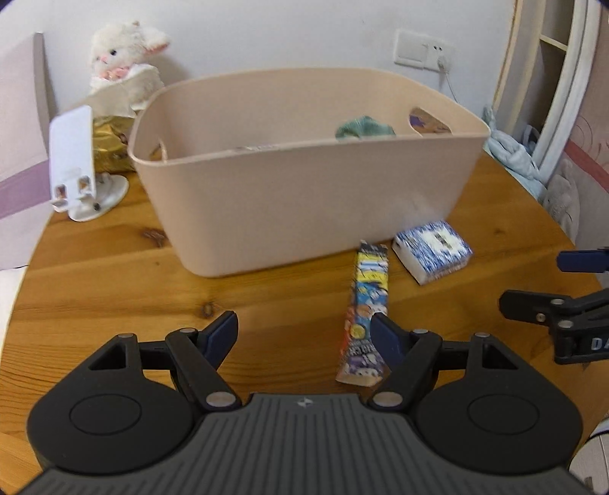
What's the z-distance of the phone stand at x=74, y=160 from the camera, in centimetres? 22.8 centimetres
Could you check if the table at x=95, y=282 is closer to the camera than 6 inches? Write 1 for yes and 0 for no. 0
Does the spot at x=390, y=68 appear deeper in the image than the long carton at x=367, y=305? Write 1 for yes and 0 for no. 1
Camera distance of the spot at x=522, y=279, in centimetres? 23.6 centimetres
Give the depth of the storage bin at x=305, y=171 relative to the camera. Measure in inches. 6.1 inches
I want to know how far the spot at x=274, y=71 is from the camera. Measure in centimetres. 27.8 centimetres
